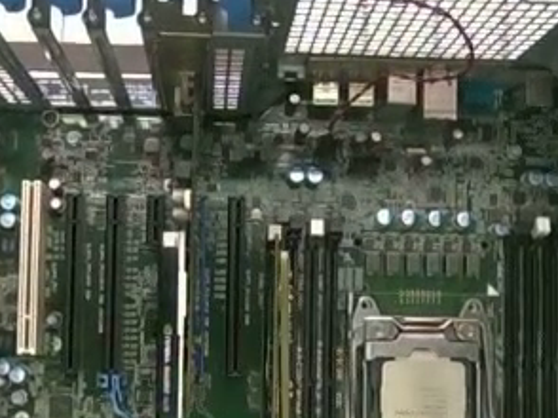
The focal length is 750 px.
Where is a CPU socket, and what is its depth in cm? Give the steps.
Location: (422, 415)
Edges: (350, 396), (492, 401)
Apparent size = √((492 − 350)² + (401 − 396)²) = 142 px
Physical size ≈ 7.4 cm
Distance = focal length × physical size / apparent size = 750 × 7.4 / 142 = 39.1 cm
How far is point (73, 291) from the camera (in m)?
0.377
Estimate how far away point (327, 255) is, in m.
0.385
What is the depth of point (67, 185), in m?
0.384
